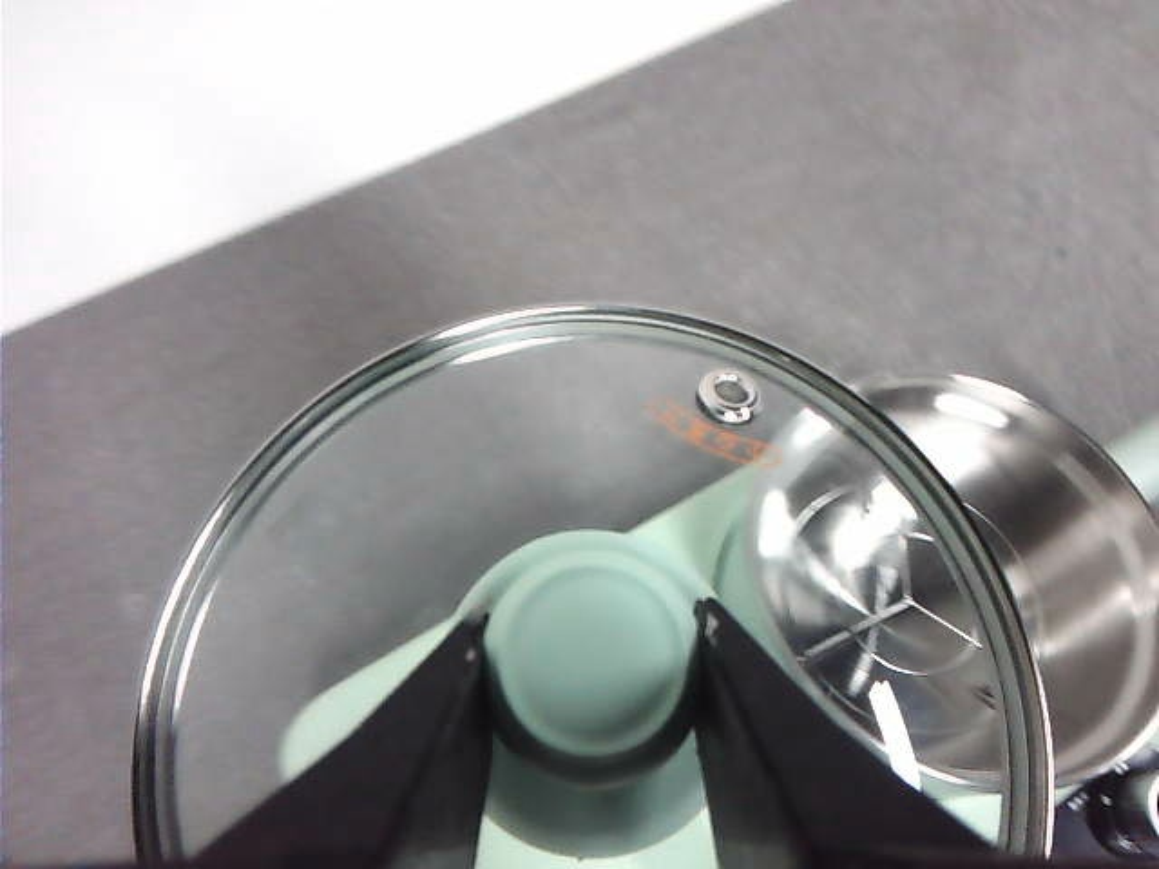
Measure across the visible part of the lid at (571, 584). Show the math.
Actual span ≈ 15.1 cm
Opposite edges: (178, 580), (1004, 589)
Span in the image = √((1004 - 178)² + (589 - 580)²) = 826 px
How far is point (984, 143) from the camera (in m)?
0.587
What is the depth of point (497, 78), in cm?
55.1
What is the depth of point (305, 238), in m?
0.532
